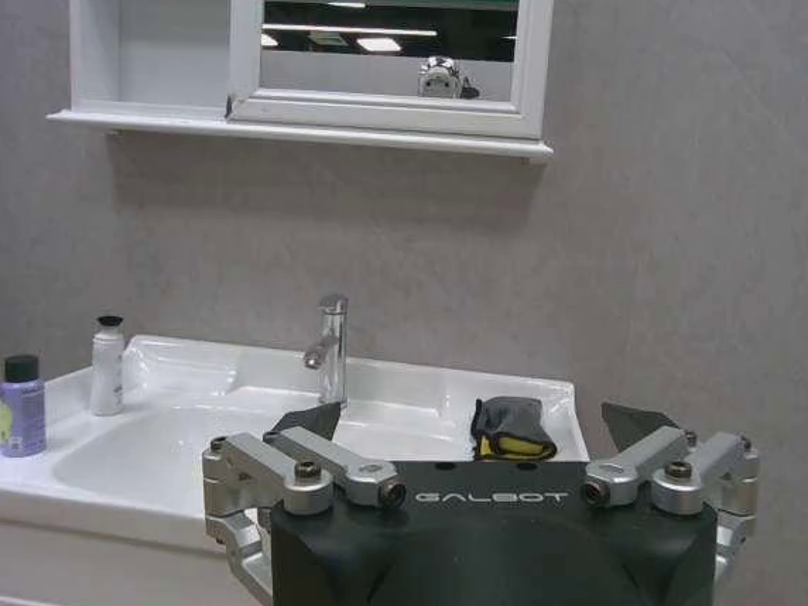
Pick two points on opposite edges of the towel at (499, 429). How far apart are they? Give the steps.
True size: about 11.2 cm
Edge pixels: (471, 429), (544, 429)
Size in the image = 544 - 471 = 73 px
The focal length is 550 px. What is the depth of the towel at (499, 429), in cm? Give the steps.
Depth = focal length * true size / size in the image = 550 * 11.2 / 73 = 84.4 cm
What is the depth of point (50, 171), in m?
1.01
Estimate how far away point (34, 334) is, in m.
1.06
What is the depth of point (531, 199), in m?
0.93
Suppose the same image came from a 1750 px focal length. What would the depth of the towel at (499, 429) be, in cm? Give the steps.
Depth = focal length * true size / size in the image = 1750 * 11.2 / 73 = 268.5 cm
